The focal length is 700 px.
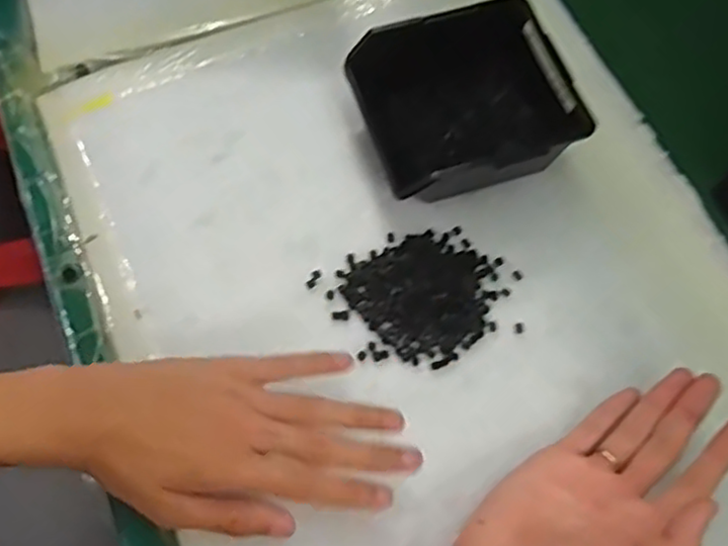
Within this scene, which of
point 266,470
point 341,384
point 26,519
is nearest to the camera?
point 266,470

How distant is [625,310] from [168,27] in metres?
0.393

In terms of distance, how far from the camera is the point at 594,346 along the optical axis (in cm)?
44.4

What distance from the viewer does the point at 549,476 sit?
393 millimetres

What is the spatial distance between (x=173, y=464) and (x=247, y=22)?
0.343m

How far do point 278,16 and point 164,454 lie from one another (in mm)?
346

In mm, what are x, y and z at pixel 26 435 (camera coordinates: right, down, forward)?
(-170, 82, 356)

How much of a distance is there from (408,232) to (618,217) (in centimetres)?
14.7

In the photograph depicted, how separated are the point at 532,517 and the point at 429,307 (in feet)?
0.449

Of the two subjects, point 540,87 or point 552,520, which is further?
point 540,87

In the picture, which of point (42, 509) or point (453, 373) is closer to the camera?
point (453, 373)

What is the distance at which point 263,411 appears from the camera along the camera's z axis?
370 mm

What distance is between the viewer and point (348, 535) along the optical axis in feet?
1.318

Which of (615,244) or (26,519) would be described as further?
(26,519)

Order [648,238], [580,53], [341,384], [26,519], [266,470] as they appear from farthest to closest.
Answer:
[26,519], [580,53], [648,238], [341,384], [266,470]

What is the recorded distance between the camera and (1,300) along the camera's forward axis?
46.85 inches

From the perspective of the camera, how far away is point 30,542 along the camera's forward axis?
111.7 centimetres

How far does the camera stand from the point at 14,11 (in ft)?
1.784

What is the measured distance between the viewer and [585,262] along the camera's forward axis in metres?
0.467

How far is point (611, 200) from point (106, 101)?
0.366m

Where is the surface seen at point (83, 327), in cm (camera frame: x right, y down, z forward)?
(-17.8, 3.4, 44.5)

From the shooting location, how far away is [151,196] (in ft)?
1.539

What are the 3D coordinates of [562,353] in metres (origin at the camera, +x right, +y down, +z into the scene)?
(0.126, 0.051, 0.443)
